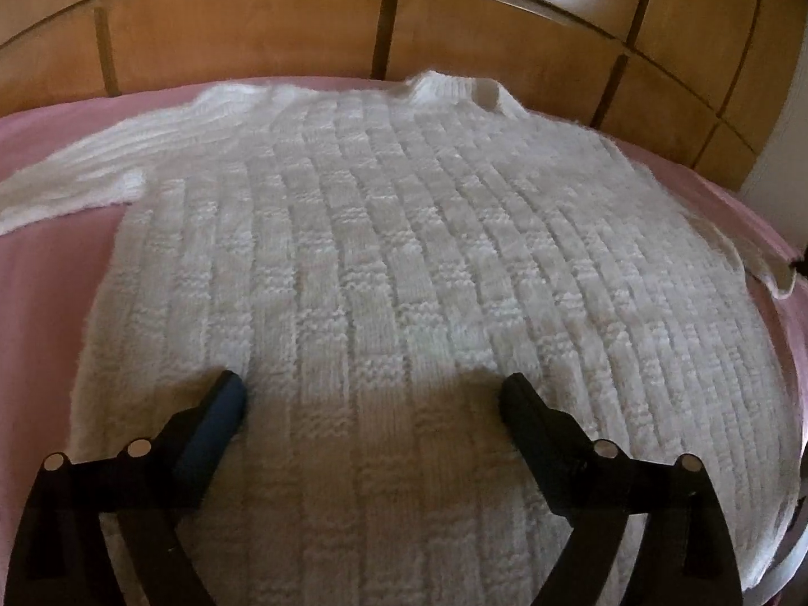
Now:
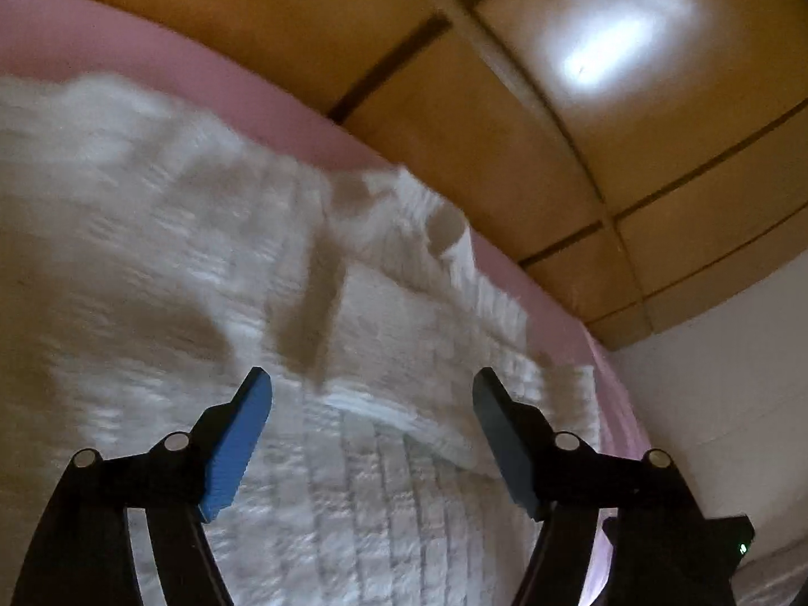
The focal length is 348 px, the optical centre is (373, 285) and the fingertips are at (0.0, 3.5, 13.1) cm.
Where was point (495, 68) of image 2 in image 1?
out of view
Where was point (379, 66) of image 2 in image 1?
[382, 29]
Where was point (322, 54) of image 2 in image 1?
[343, 43]
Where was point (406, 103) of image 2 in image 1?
[416, 43]
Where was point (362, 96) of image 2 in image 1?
[385, 54]
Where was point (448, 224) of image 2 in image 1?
[486, 90]
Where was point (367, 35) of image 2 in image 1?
[362, 18]
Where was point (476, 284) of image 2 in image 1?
[531, 116]
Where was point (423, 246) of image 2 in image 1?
[474, 106]
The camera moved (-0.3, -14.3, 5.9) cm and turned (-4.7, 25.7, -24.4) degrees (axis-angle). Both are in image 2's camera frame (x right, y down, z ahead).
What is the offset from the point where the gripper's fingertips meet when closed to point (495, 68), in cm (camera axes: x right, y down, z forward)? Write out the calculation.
Same point in image 1: out of view, so can't triangulate
Depth ≈ 24.2 cm
Right of the camera ≈ 10.5 cm
Down from the camera ≈ -18.6 cm
Offset = (right, down, depth) − fingertips = (10.5, -18.6, 24.2) − (0.0, 3.5, 13.1) = (10.5, -22.1, 11.1) cm
Between the fingers? no
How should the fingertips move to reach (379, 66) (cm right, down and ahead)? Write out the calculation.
Same point in image 1: (382, 29)
Lens distortion: too large to triangulate
Depth ≈ 24.6 cm
Right of the camera ≈ 0.5 cm
Down from the camera ≈ -18.1 cm
Offset = (right, down, depth) − fingertips = (0.5, -18.1, 24.6) − (0.0, 3.5, 13.1) = (0.5, -21.6, 11.5) cm
Between the fingers? no
